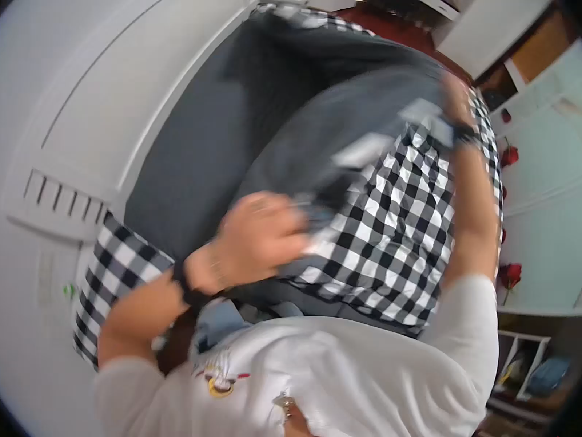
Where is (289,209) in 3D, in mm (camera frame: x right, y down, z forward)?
(-2, -9, 228)

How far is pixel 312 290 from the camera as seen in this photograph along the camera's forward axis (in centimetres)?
80.7

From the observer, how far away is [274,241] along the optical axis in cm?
21.7

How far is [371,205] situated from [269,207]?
73.2 cm

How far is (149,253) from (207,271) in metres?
0.528

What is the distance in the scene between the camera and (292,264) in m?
0.261

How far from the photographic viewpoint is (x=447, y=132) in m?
0.257

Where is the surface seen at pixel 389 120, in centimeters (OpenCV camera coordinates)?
(13.1, -12.7, 25.6)

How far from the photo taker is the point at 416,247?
0.844 metres

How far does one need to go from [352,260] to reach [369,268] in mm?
91

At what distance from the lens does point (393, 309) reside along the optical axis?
82.7 cm

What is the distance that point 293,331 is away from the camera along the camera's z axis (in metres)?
0.291

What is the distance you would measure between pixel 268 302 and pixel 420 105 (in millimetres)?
783

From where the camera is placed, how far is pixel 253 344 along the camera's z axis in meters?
0.258

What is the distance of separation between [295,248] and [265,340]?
0.474ft

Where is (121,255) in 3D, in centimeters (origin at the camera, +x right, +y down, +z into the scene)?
(-54.4, 12.8, 56.1)

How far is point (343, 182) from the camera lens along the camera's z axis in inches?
10.49
